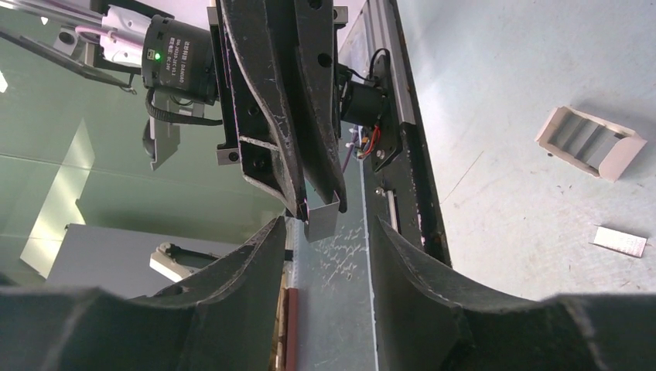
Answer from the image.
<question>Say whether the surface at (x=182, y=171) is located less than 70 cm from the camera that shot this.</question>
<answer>no</answer>
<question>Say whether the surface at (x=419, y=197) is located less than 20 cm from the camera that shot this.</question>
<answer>no</answer>
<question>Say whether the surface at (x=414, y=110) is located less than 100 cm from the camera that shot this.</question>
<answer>yes</answer>
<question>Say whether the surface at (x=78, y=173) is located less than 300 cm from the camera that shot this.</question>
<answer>yes</answer>
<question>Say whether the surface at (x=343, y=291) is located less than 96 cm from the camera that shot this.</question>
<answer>yes</answer>
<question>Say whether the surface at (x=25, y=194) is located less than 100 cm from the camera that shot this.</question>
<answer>no</answer>
